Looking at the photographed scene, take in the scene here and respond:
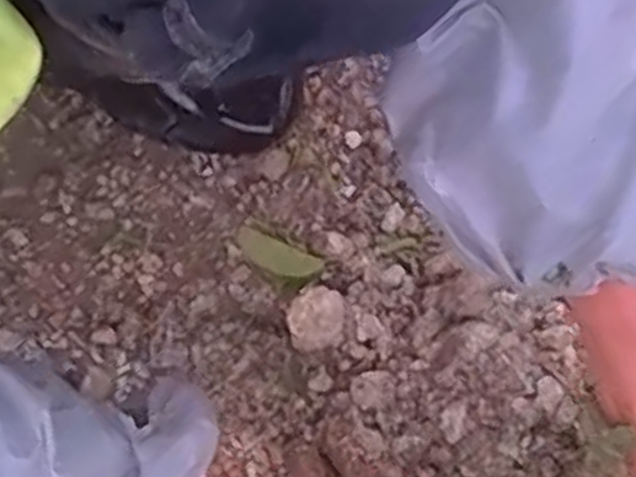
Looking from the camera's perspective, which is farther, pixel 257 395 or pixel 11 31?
pixel 257 395

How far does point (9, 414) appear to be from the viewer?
358 mm

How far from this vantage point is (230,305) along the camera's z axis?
1.900 ft

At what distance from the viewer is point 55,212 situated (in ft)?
1.976

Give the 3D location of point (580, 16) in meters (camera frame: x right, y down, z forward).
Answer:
(0.095, -0.081, 0.307)

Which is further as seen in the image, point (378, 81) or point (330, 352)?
point (378, 81)

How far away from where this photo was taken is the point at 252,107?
57.5 centimetres

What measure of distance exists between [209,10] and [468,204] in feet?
0.542

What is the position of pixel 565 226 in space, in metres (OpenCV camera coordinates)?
(0.097, -0.005, 0.333)

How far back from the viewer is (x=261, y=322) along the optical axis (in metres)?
0.572

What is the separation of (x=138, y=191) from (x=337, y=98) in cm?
15.2

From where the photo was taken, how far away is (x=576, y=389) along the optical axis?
1.605 ft

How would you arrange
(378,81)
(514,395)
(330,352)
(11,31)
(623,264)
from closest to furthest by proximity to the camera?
(11,31)
(623,264)
(514,395)
(330,352)
(378,81)

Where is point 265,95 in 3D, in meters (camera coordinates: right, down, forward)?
(-0.034, -0.095, 0.576)

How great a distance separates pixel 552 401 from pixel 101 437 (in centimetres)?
24.6

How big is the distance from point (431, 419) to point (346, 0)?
1.094ft

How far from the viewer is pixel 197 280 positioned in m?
0.583

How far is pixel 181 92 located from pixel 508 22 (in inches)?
11.92

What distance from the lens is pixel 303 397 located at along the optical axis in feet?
1.815

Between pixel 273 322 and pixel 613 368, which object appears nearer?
pixel 613 368

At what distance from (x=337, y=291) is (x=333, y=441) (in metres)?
0.098

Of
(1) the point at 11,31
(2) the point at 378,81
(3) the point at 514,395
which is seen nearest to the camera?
(1) the point at 11,31

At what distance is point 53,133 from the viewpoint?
61.6 centimetres
